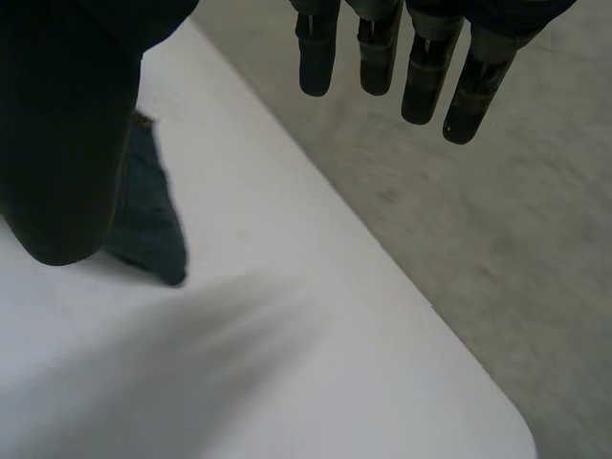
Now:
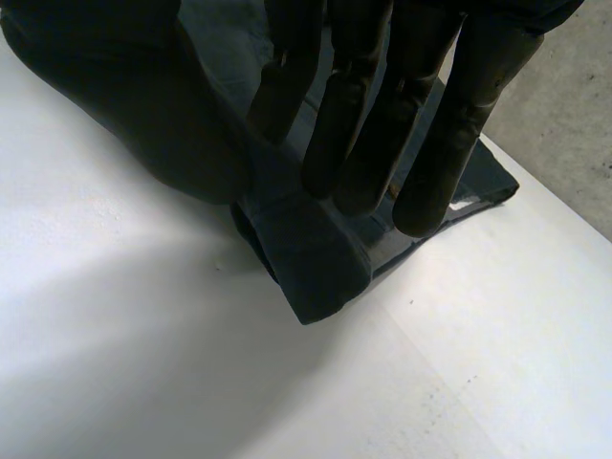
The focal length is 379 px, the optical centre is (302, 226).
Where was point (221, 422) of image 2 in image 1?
out of view
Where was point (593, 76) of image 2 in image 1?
[382, 116]
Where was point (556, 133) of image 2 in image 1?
[356, 160]
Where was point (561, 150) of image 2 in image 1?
[360, 175]
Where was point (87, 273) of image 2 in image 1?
out of view
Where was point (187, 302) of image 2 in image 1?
out of view
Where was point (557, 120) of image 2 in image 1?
[357, 149]
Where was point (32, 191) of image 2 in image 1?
out of view
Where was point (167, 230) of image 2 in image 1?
out of view
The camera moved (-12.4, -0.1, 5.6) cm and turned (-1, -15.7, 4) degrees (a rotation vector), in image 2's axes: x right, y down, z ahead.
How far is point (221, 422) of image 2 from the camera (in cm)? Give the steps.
In image 1: out of view, so can't triangulate
Depth by eye ≈ 13.2 cm
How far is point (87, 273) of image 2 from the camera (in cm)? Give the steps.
In image 1: out of view, so can't triangulate
Depth by eye ≈ 15.0 cm
